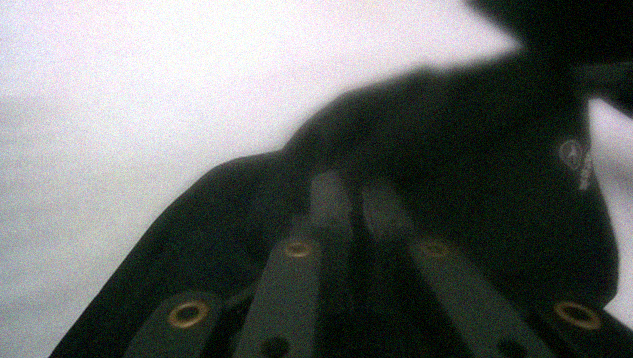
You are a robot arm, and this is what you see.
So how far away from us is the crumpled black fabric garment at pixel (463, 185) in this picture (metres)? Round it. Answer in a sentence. The crumpled black fabric garment at pixel (463, 185) sits 0.22 meters from the camera.
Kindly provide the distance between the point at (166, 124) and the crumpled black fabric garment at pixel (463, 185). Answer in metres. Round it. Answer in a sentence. The actual distance between the point at (166, 124) and the crumpled black fabric garment at pixel (463, 185) is close to 0.20 meters.
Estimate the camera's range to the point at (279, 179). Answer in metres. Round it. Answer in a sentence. Measured from the camera, the point at (279, 179) is 0.18 meters away.
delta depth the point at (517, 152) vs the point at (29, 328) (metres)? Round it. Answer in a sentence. The point at (517, 152) sits deeper in the scene than the point at (29, 328), by 0.12 meters.
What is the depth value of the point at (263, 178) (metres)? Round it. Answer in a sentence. The camera is separated from the point at (263, 178) by 0.19 meters.
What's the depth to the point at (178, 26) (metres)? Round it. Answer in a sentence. The picture puts the point at (178, 26) at a depth of 0.27 meters.
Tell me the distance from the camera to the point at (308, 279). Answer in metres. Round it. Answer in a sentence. The estimated depth of the point at (308, 279) from the camera is 0.06 meters.
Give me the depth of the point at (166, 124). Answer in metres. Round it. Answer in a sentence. The distance from the camera to the point at (166, 124) is 0.20 meters.
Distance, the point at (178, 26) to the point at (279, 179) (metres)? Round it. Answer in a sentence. Measured point to point, the point at (178, 26) and the point at (279, 179) are 0.18 meters apart.
